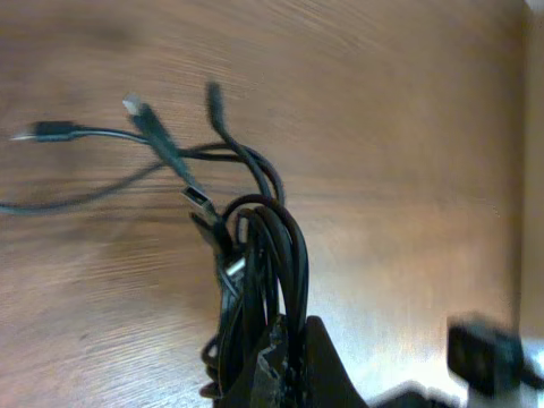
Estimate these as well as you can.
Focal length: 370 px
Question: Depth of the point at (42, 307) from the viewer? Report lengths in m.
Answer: Along the camera's viewing axis, the point at (42, 307) is 0.20 m out.

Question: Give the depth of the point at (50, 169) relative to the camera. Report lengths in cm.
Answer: The point at (50, 169) lies at roughly 20 cm from the camera.

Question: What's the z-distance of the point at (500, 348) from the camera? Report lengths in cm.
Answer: From the lens, the point at (500, 348) is about 21 cm away.

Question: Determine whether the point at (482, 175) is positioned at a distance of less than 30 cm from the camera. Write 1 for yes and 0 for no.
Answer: 0

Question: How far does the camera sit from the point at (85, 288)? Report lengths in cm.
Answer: The z-distance from the camera to the point at (85, 288) is 22 cm.

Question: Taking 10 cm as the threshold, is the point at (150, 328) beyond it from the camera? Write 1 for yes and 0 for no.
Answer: 1

